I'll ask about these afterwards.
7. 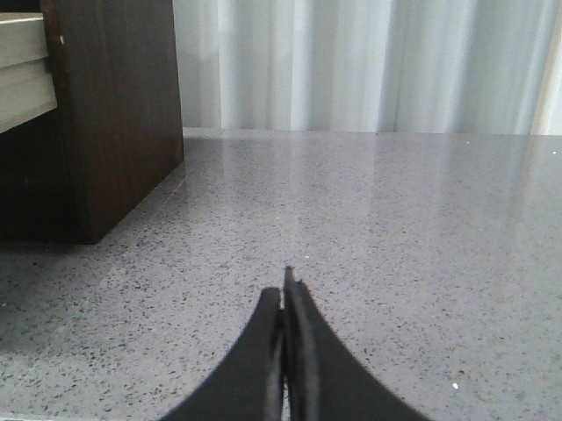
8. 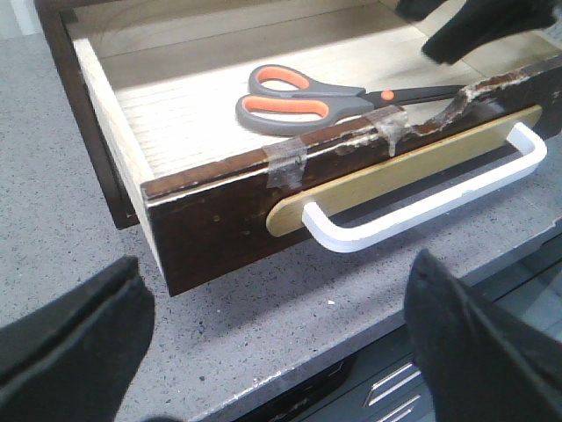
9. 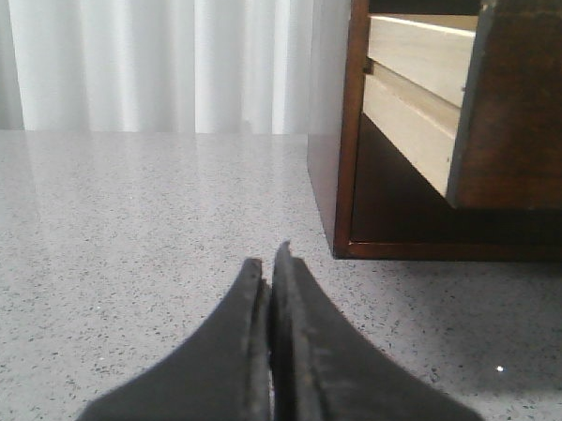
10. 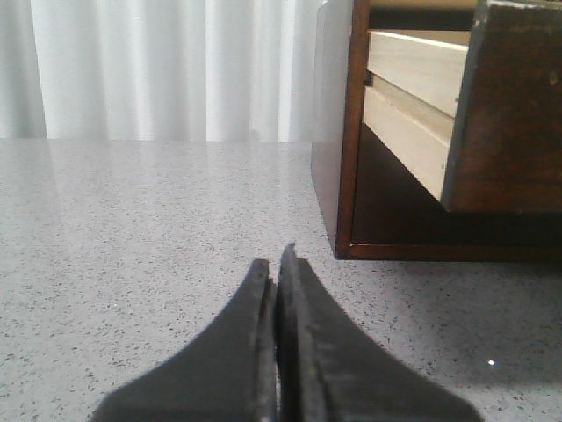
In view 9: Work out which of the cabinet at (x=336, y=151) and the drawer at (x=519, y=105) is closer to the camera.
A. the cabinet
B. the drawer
B
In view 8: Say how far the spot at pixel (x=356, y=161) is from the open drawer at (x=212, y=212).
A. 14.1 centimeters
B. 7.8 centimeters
B
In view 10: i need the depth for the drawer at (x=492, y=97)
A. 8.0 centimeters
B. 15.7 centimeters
B
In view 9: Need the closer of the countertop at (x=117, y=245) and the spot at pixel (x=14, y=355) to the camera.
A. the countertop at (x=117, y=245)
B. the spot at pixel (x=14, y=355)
B
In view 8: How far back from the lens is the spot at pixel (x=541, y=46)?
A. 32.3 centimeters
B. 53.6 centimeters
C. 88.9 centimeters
A
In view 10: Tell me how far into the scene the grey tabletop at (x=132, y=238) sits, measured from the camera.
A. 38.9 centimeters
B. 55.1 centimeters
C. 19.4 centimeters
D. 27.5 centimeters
A
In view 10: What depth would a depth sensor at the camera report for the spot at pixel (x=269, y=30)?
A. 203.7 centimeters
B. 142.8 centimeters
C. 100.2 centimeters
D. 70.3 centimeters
D
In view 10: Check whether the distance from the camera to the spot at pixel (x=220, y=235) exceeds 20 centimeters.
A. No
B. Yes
B
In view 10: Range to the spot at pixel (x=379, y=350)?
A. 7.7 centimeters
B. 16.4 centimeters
A
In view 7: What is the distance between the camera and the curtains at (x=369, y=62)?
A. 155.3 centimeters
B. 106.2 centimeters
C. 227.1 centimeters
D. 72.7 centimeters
D
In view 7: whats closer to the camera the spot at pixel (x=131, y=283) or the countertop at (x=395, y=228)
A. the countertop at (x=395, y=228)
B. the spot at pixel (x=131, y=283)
B
